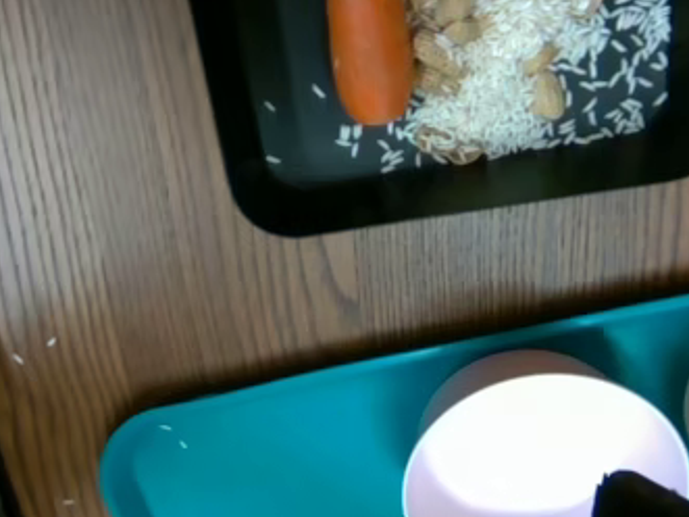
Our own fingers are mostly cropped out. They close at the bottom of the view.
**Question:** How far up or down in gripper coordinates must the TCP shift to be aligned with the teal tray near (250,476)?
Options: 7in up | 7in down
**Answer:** 7in down

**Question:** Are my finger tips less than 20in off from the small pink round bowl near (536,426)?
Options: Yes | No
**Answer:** Yes

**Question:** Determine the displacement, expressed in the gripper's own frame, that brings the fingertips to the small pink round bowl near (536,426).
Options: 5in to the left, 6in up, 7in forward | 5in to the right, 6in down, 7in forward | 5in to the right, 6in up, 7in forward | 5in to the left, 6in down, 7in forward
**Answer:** 5in to the right, 6in down, 7in forward

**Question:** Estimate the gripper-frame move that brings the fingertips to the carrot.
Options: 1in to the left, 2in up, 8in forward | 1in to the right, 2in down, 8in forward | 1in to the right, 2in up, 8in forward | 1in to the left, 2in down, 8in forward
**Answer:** 1in to the right, 2in up, 8in forward

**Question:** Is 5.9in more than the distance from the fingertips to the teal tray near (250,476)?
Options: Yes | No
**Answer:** No

